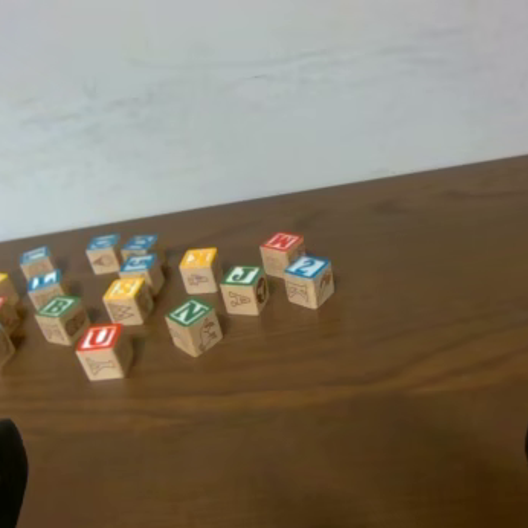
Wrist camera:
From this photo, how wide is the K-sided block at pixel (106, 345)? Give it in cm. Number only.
4.0
